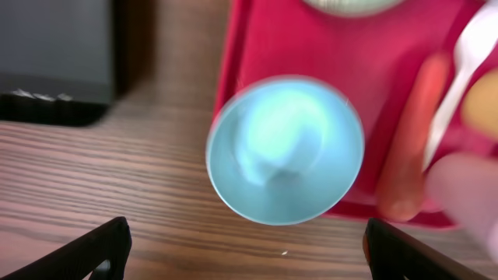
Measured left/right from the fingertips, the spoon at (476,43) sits one hundred ninety-one millimetres right.
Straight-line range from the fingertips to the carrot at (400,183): one hundred eighty-nine millimetres.
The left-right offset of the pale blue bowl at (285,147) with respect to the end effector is thirty-five millimetres right.
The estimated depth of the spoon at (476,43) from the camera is two hundred nine millimetres.
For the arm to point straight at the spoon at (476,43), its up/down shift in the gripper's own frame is fifty-four millimetres up.
